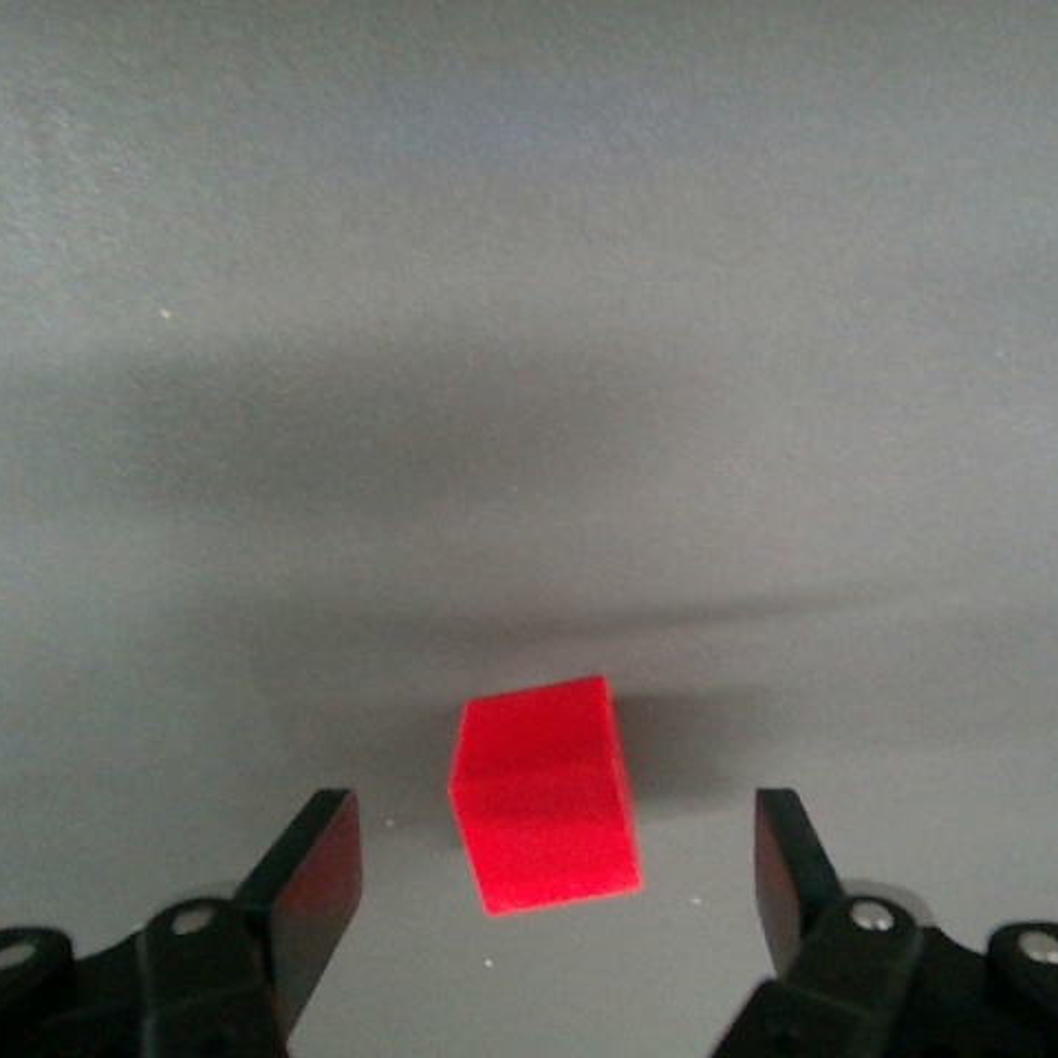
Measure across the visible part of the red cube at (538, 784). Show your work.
True size ≈ 4.6 cm
Edges: (522, 691), (560, 903)
Size in pixels = √((560 - 522)² + (903 - 691)²) = 215 px
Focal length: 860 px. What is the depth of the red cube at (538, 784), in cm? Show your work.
Distance = focal length · true size / size in pixels = 860 · 4.6 / 215 = 18.4 cm
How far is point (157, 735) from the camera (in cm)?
19.9
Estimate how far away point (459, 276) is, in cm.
17.0
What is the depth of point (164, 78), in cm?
15.6
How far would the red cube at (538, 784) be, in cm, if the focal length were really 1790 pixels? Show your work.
Distance = focal length · true size / size in pixels = 1790 · 4.6 / 215 = 38.3 cm
